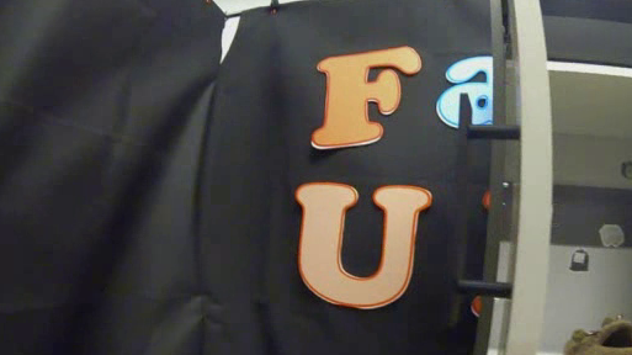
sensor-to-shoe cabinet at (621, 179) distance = 60 centimetres
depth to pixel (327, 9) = 110 centimetres
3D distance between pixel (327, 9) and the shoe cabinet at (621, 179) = 95 centimetres
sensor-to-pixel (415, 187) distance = 86 centimetres
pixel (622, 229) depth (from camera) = 58 centimetres
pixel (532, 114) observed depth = 17 centimetres
